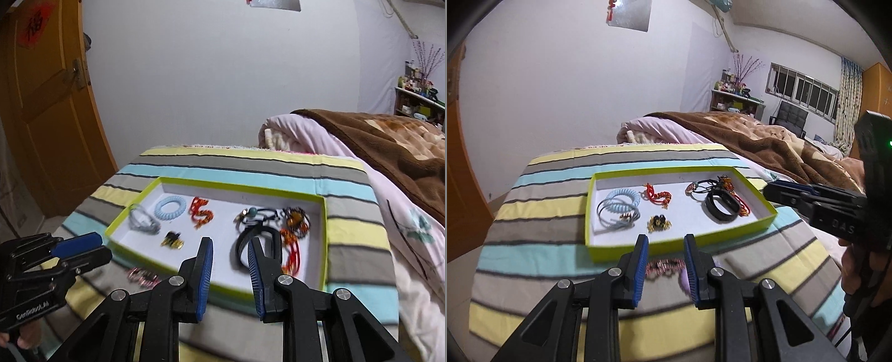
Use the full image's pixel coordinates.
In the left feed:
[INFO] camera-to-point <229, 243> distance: 9.3 inches
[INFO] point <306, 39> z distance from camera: 41.3 inches
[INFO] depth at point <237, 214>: 11.0 inches
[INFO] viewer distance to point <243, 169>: 15.2 inches
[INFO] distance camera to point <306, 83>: 49.1 inches
